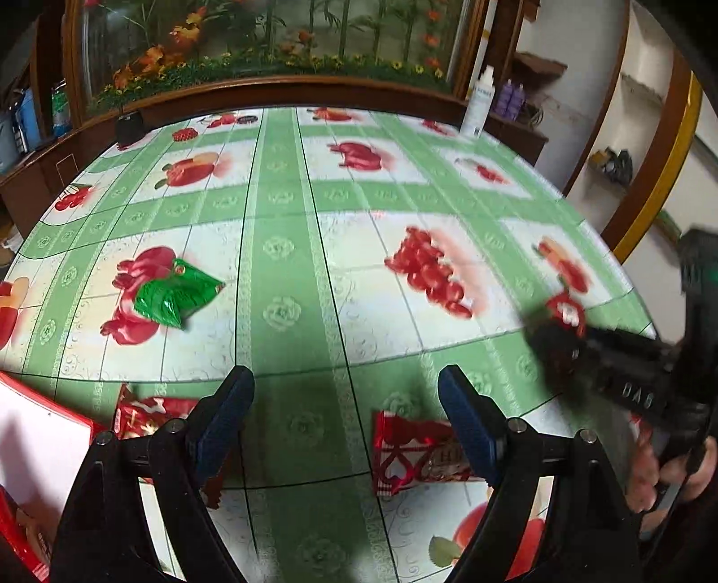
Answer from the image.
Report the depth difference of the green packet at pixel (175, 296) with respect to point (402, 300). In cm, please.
Approximately -4.1 cm.
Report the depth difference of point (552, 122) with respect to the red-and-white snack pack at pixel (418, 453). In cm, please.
Approximately 87.6 cm.
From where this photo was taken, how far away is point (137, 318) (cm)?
Approximately 14.3 cm.
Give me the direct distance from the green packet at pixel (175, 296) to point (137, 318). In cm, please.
Approximately 4.2 cm.
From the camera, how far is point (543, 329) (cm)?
Approximately 15.0 cm.
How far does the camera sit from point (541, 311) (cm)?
Approximately 19.0 cm.
